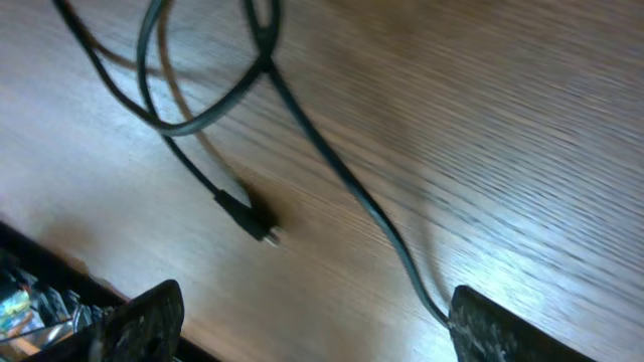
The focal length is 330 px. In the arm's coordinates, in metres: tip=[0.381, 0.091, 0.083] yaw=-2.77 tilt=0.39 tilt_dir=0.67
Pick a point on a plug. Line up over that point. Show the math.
Plug: at (256, 221)
Spot straight below the gripper: (387, 158)
Error right in the picture ≈ -0.082 m
Error up in the picture ≈ -0.061 m
Picture right, in the arm's axes = (cos(yaw), sin(yaw)) = (cos(-2.77), sin(-2.77)) = (-0.932, -0.363)
Picture up, in the arm's axes = (-sin(yaw), cos(yaw)) = (0.363, -0.932)
Move = error right × picture right + error up × picture up = -0.082 × (-0.932, -0.363) + (-0.061) × (0.363, -0.932) = (0.054, 0.087) m
Goal = tip + move = (0.381, 0.091) + (0.054, 0.087) = (0.435, 0.178) m
Length of the move = √(0.054² + 0.087²) = 0.102 m
Lined up already (within 0.02 m)? 0.102 ≥ 0.02, so no
